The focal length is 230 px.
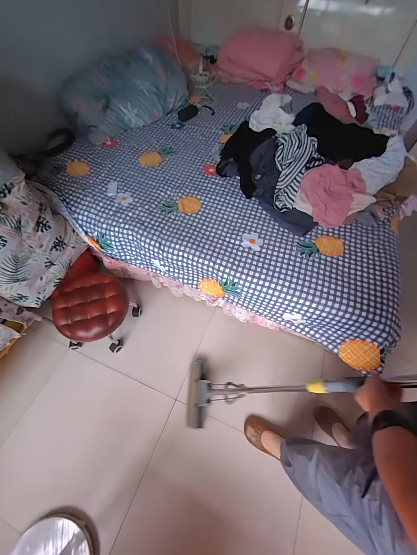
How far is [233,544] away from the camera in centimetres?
82.8

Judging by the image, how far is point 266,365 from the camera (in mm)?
1130

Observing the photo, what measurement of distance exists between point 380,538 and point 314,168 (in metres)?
1.096

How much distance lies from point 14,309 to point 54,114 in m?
1.085

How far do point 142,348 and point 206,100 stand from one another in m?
1.709

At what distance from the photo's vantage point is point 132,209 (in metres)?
1.012

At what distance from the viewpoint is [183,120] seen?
4.760 ft

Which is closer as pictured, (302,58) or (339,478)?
(339,478)

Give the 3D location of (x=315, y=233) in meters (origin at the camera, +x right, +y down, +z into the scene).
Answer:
(0.455, -0.189, 0.958)

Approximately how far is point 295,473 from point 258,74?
2.576 meters

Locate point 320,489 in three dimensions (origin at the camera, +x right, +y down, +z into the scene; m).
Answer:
(0.285, 0.540, 0.574)

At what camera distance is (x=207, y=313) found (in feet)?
3.974

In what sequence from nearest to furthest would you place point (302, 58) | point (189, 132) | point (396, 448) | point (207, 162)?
1. point (396, 448)
2. point (207, 162)
3. point (189, 132)
4. point (302, 58)

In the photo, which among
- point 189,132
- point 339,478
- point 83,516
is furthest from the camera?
point 189,132

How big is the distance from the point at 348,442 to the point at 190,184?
1.297 meters

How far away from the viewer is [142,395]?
1038 mm

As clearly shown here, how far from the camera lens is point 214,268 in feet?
2.891

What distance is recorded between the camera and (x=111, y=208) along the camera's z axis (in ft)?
3.311

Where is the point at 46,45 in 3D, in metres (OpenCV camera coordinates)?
(-0.781, -1.122, 1.087)

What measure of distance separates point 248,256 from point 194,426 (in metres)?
0.741

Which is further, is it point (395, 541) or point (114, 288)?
point (114, 288)

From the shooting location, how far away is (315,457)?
23.75 inches

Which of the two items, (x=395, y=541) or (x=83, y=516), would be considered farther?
(x=83, y=516)
